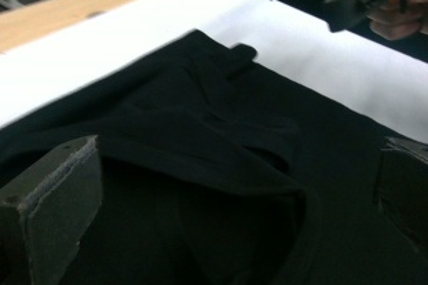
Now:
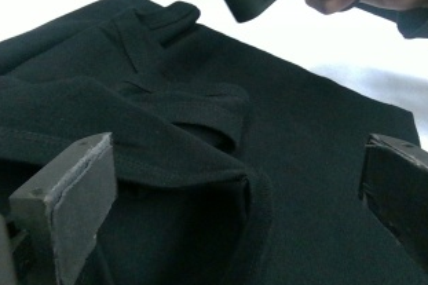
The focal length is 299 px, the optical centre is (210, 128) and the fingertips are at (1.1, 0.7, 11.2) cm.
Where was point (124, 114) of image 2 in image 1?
[207, 137]
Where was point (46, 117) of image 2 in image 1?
[156, 136]
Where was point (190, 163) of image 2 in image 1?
[255, 178]
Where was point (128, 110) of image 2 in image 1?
[210, 134]
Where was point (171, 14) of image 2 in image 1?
[234, 54]
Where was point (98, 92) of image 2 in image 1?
[190, 120]
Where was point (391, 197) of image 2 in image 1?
[409, 203]
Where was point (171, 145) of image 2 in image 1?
[241, 163]
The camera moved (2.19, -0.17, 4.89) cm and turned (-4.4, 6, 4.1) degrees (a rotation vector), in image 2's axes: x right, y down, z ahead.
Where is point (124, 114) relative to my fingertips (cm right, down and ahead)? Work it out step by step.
In image 1: (207, 137)
Lens distortion: small
Corrected for the turn = (207, 137) rotated by (4.4, -6, -4.1) degrees = (175, 115)
Disparity in x = 175 - 124 = 51 px
Pixels from centre = 175 - 210 = -35 px
Depth = (focal length · move right - pixels from centre · move ahead) / disparity = (299 · 2.19 - (-35) · 4.89) / 51 = (654.81 - (-171.15)) / 51 = 825.96 / 51 = 16.2 cm
Right of the camera = (x - centre x) · depth / focal length = (124 - 210) · 16.2 / 299 = -4.7 cm
Down from the camera = (y - centre y) · depth / focal length = (114 - 128) · 16.2 / 299 = -0.8 cm
Offset = (right, down, depth) - fingertips = (-4.7, -0.8, 16.2) - (1.1, 0.7, 11.2) = (-5.8, -1.5, 5.0) cm
Would the fingertips close on that exact spot? no
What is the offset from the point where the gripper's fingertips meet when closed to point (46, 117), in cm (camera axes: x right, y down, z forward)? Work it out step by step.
In image 1: (156, 136)
Lens distortion: small
Corrected for the turn = (156, 136) rotated by (4.4, -6, -4.1) degrees = (123, 118)
Disparity in x = 123 - 46 = 77 px
Pixels from centre = 123 - 210 = -87 px
Depth = (focal length · move right - pixels from centre · move ahead) / disparity = (299 · 2.19 - (-87) · 4.89) / 77 = (654.81 - (-425.43)) / 77 = 1080.24 / 77 = 14.0 cm
Right of the camera = (x - centre x) · depth / focal length = (46 - 210) · 14.0 / 299 = -7.7 cm
Down from the camera = (y - centre y) · depth / focal length = (117 - 128) · 14.0 / 299 = -0.5 cm
Offset = (right, down, depth) - fingertips = (-7.7, -0.5, 14.0) - (1.1, 0.7, 11.2) = (-8.8, -1.2, 2.8) cm
Would the fingertips close on that exact spot? no
